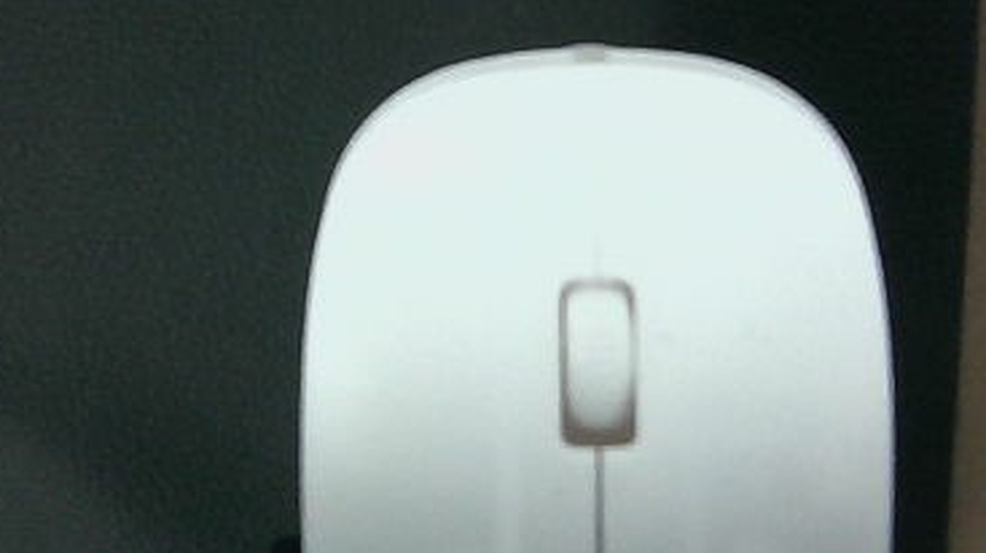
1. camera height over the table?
7 in
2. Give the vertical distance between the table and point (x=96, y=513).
0 in
